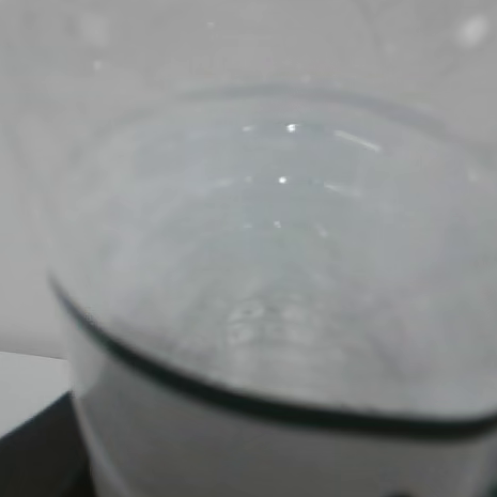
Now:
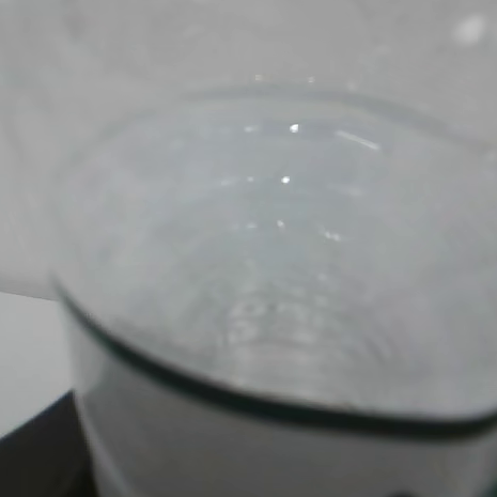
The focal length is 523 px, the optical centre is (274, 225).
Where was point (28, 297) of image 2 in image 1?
out of view
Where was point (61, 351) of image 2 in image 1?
[21, 403]
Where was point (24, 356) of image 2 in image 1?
out of view
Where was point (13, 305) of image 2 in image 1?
out of view
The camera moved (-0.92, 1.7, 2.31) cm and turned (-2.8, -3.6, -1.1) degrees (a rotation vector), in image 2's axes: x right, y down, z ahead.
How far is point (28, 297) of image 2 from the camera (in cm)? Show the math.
In image 1: out of view, so can't triangulate
Estimated depth ≈ 44.1 cm
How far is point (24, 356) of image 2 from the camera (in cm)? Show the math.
In image 1: out of view, so can't triangulate
Estimated depth ≈ 38.6 cm
